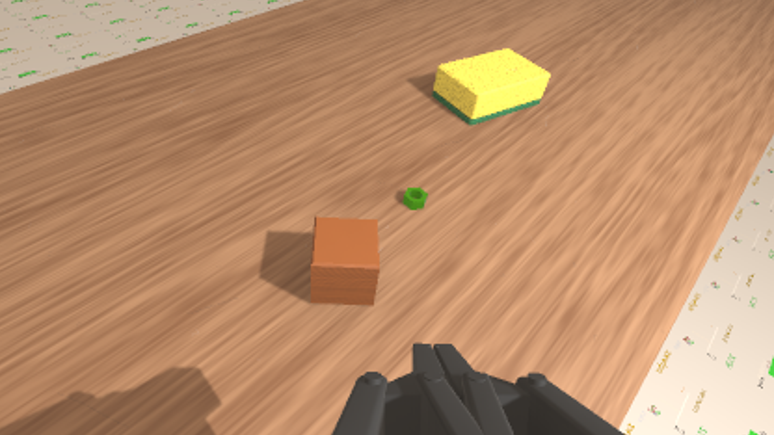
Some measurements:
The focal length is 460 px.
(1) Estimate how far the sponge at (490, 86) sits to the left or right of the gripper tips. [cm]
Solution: Right 10.4 centimetres
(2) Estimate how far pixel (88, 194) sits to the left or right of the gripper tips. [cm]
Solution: Left 21.7 centimetres
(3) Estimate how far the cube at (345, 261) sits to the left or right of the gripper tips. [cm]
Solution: Left 2.8 centimetres
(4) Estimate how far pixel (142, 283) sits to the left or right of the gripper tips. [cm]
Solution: Left 15.4 centimetres
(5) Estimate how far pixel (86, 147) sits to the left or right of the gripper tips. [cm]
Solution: Left 23.9 centimetres
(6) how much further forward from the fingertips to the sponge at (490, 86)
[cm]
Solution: ~29.6 centimetres
